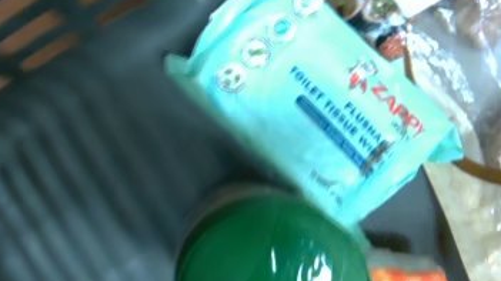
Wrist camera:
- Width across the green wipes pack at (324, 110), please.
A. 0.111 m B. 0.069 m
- B
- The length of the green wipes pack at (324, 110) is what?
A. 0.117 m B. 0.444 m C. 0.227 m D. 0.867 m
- A
